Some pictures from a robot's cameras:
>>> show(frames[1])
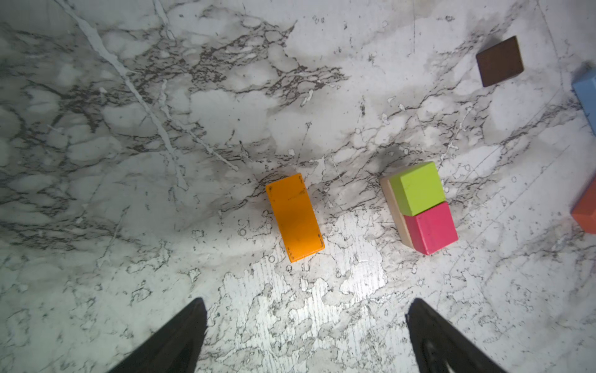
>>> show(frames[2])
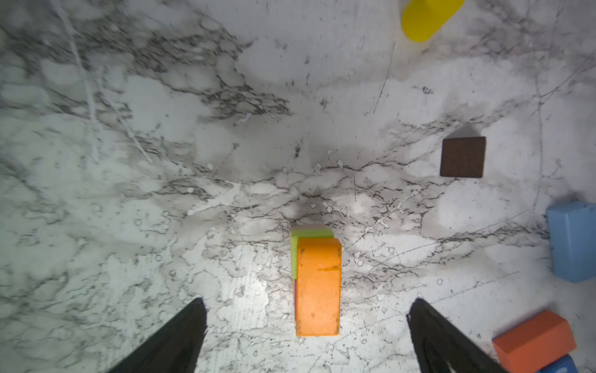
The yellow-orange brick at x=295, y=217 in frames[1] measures 2.8 centimeters across.
